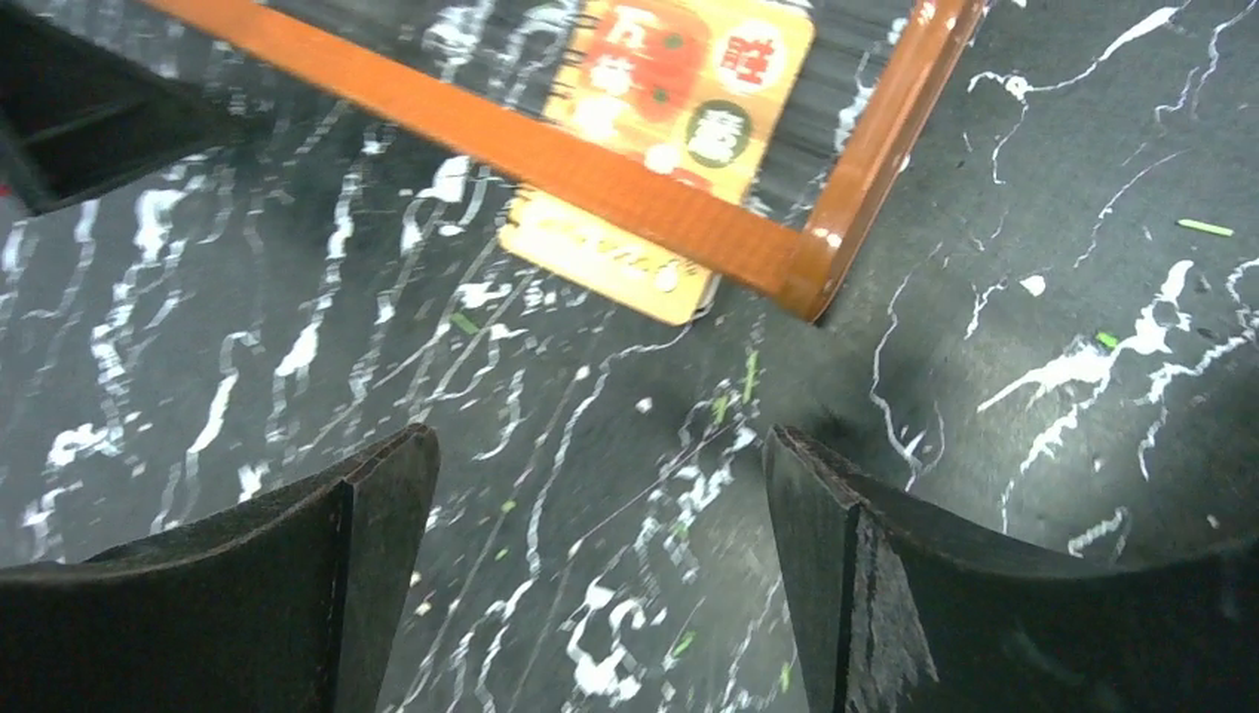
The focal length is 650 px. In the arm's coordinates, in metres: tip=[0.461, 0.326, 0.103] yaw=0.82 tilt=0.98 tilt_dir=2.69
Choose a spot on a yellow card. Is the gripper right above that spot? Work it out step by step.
Yellow card: pixel (676, 104)
Where the gripper would land: (697, 423)
Error right in the image ≈ -0.001 m
Error up in the image ≈ 0.105 m
Image right, in the arm's axes = (cos(yaw), sin(yaw)) = (cos(0.82), sin(0.82)) = (0.682, 0.731)
Image up, in the arm's axes = (-sin(yaw), cos(yaw)) = (-0.731, 0.682)
Move = error right × image right + error up × image up = -0.001 × (0.682, 0.731) + 0.105 × (-0.731, 0.682) = (-0.077, 0.071) m
Target = tip + move = (0.461, 0.326) + (-0.077, 0.071) = (0.384, 0.397) m
Length of the move = √((-0.077)² + 0.071²) = 0.105 m
Lined up (within 0.02 m)? 0.105 ≥ 0.02, so no
